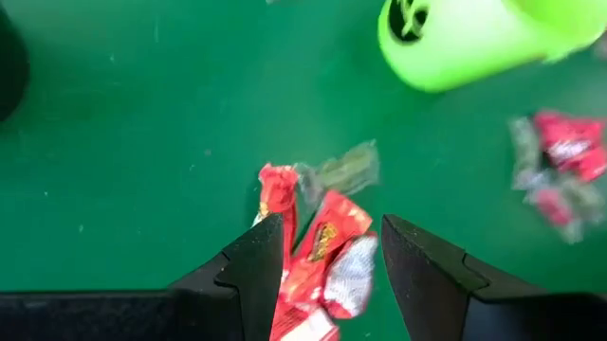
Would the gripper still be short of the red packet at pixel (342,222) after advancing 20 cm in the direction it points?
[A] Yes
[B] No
[B]
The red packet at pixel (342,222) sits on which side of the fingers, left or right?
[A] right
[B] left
[A]
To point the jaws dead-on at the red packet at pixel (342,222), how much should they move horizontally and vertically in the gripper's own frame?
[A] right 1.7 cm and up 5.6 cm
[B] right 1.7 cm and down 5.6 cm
[B]
